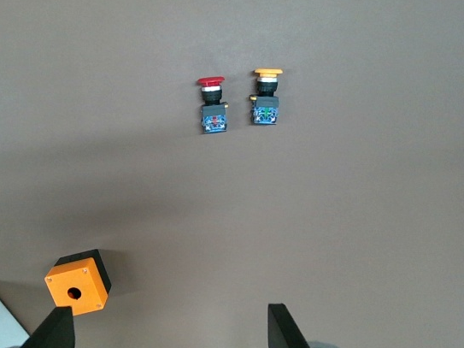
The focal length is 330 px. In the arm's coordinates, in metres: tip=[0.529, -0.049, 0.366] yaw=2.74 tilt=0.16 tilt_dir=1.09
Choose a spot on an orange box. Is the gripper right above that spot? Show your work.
Orange box: pixel (77, 282)
Spot straight below the gripper: (185, 163)
Offset right in the image ≈ -0.170 m
Offset up in the image ≈ -0.171 m
Image right, in the arm's axes = (cos(yaw), sin(yaw)) = (cos(2.74), sin(2.74)) = (-0.920, 0.391)
Image up, in the arm's axes = (-sin(yaw), cos(yaw)) = (-0.391, -0.920)
Move = offset right · image right + offset up · image up = -0.170 · (-0.920, 0.391) + (-0.171) · (-0.391, -0.920) = (0.223, 0.091) m
Target = tip + move = (0.529, -0.049) + (0.223, 0.091) = (0.752, 0.042) m
Length of the move = √(0.223² + 0.091²) = 0.241 m
Lined up (within 0.02 m)? 0.241 ≥ 0.02, so no
